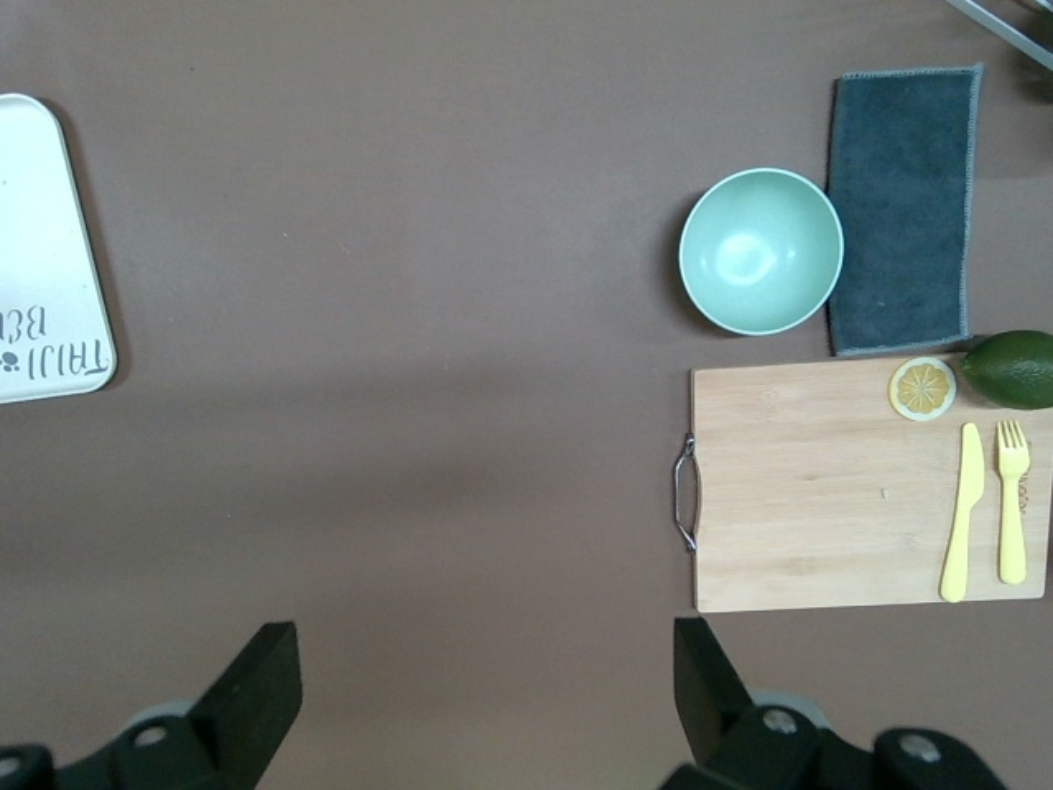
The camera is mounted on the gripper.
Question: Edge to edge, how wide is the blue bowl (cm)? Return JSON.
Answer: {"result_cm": 13.0}

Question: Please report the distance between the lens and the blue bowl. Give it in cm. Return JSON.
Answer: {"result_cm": 55.3}

